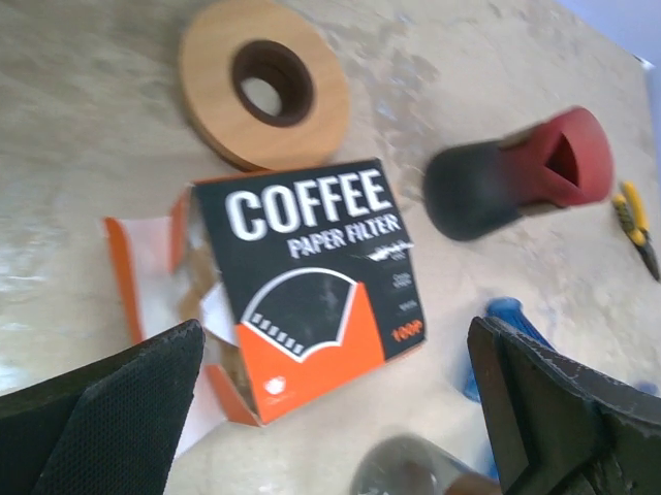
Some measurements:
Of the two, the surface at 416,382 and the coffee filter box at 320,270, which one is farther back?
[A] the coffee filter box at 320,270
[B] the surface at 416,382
[B]
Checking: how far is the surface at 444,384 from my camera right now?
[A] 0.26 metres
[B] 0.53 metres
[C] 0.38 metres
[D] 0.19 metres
[C]
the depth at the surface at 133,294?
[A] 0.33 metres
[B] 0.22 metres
[B]
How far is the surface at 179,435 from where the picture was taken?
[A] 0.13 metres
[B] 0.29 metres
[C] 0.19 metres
[A]
